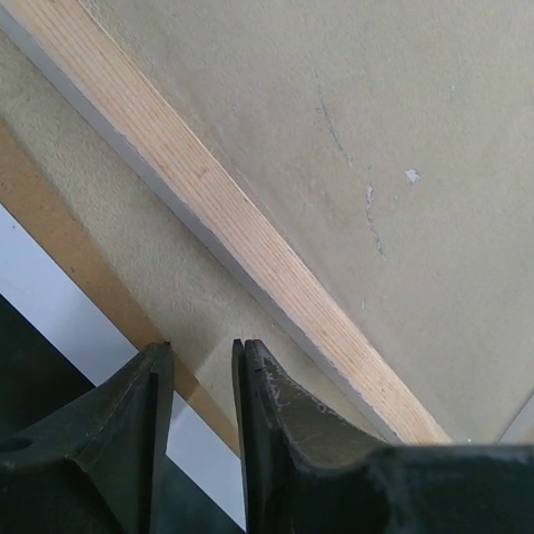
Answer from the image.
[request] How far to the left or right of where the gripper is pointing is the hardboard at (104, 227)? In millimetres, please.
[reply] left: 30 mm
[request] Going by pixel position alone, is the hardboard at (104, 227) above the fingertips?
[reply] yes
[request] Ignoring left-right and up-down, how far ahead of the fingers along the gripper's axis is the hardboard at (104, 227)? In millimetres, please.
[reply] about 23 mm
